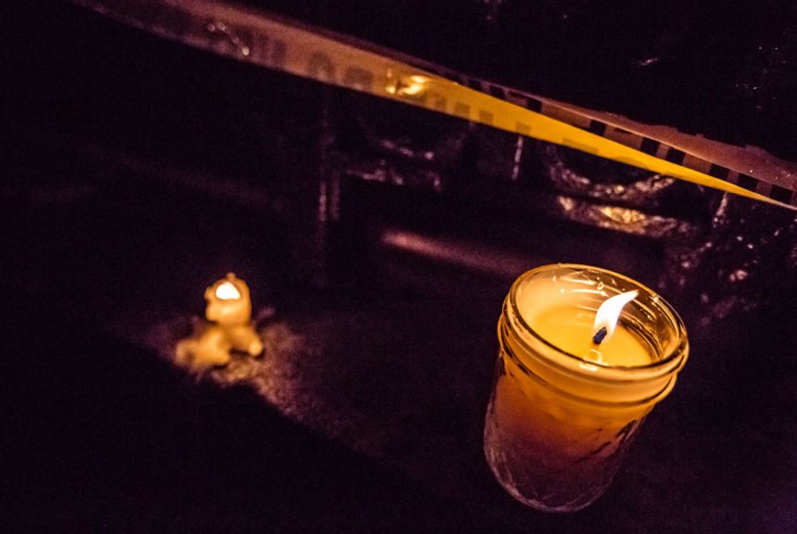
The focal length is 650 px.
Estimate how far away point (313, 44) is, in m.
0.289
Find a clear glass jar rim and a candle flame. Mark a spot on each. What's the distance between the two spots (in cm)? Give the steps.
Clear glass jar rim: at (579, 360), depth ≈ 23.3 cm
Candle flame: at (612, 312), depth ≈ 25.4 cm
Gap in the image plane ≈ 2.4 cm
Depth gap = 25.4 - 23.3 = 2.1 cm
Distance = √(gap in the image plane² + depth gap²) = √(2.4² + 2.1²) = 3.2 cm
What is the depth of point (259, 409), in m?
0.331
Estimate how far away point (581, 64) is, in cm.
24.7
